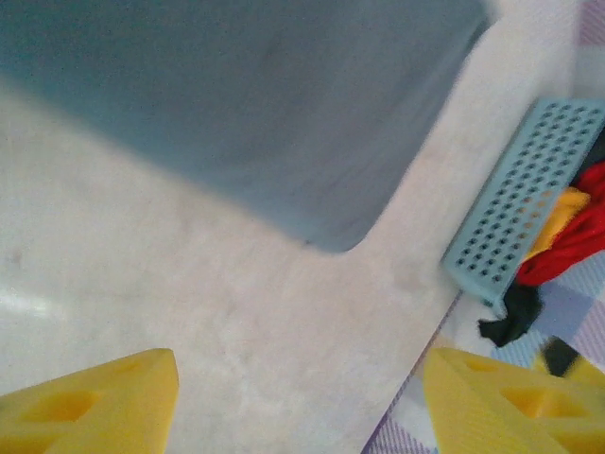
> Report the depth value at the basket at (x=515, y=213). (in cm)
46.4
> Of point (x=523, y=246) and point (x=334, y=259), which has the smaller depth?
point (x=334, y=259)
> Let me know the depth of point (x=235, y=336). (in cm)
25.9
> From where this photo was taken, how far away is point (x=29, y=309)? (in cm)
15.6
> Give me the depth of point (x=463, y=299). (in cm)
64.9
> Could you check if point (x=571, y=112) is closer to the camera than 71 centimetres?
yep
> Give me the range from the camera to point (x=168, y=71). (in cm)
15.6
